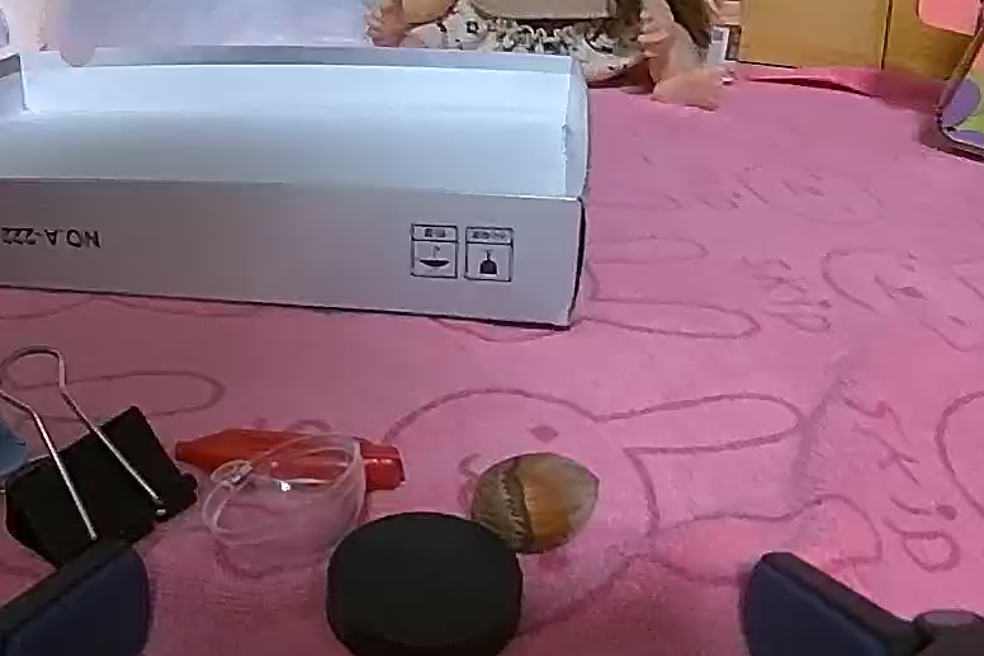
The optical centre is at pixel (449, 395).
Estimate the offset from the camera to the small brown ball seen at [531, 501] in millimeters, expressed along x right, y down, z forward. 14, 30, 166
